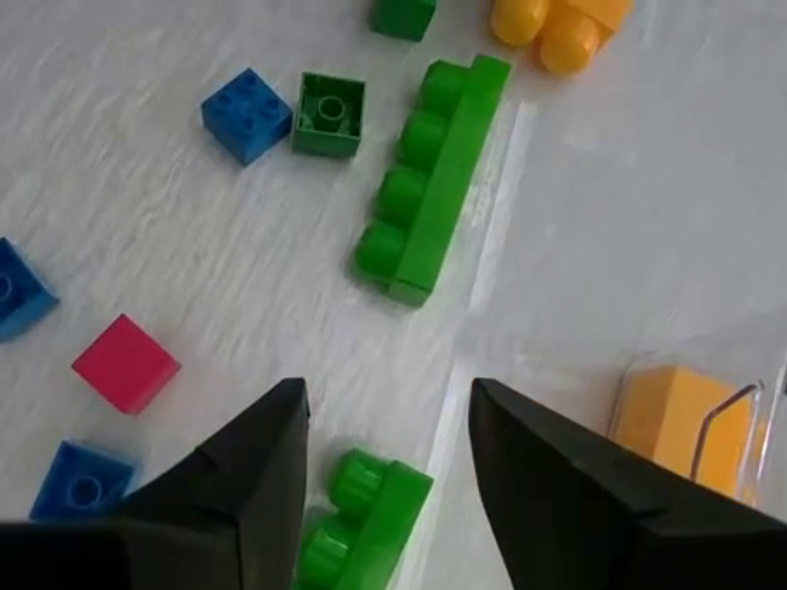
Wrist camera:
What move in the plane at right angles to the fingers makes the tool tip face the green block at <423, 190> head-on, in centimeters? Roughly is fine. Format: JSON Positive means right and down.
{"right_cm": 3, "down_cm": -2}

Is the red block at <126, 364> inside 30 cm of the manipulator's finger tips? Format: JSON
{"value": true}

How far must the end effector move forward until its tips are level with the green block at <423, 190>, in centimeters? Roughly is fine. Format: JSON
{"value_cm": 18}

